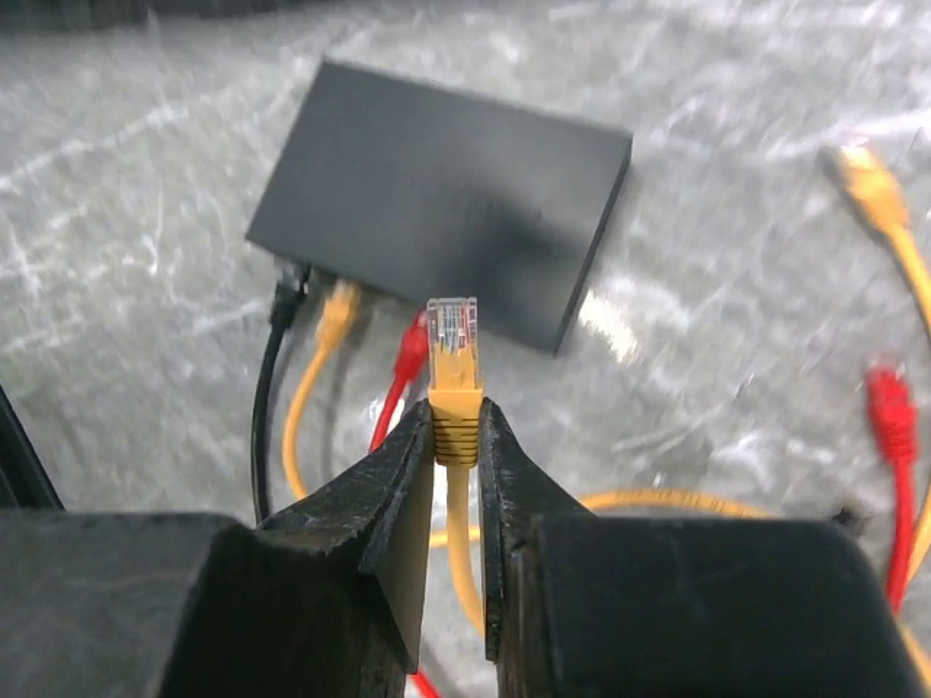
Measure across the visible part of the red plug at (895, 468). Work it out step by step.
True size ≈ 8.4 cm
Opposite edges: (889, 369), (903, 598)
Size in pixels = √((903 - 889)² + (598 - 369)²) = 229 px
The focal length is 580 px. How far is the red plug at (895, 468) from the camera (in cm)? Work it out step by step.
Distance from the camera = focal length · true size / size in pixels = 580 · 8.4 / 229 = 21.3 cm
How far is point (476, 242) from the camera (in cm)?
24.9
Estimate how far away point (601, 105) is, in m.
0.27
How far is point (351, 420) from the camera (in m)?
0.28
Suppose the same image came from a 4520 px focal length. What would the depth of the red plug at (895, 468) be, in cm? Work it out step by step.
Distance from the camera = focal length · true size / size in pixels = 4520 · 8.4 / 229 = 165.8 cm
